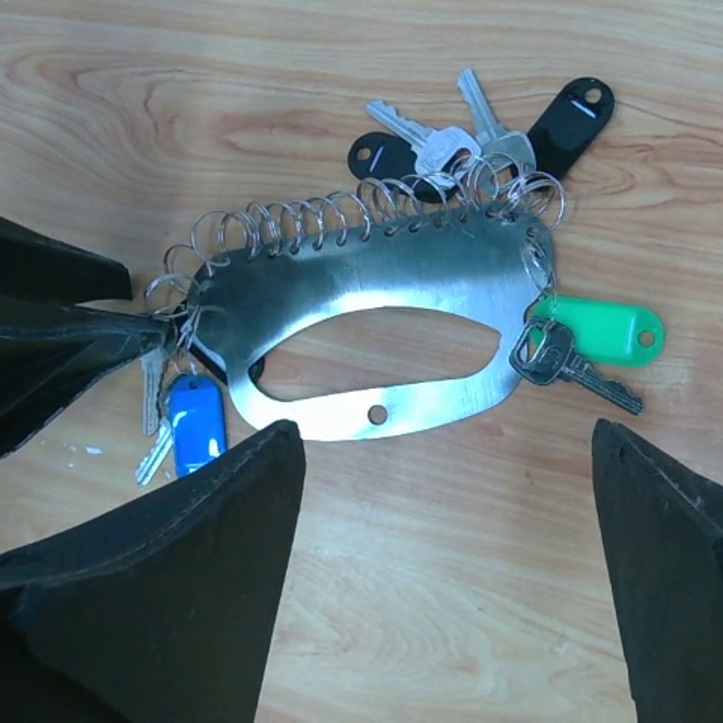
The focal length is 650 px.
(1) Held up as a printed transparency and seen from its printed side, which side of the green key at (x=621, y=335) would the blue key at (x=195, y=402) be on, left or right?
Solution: Left.
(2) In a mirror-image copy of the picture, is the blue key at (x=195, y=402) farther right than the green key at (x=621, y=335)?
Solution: Yes.
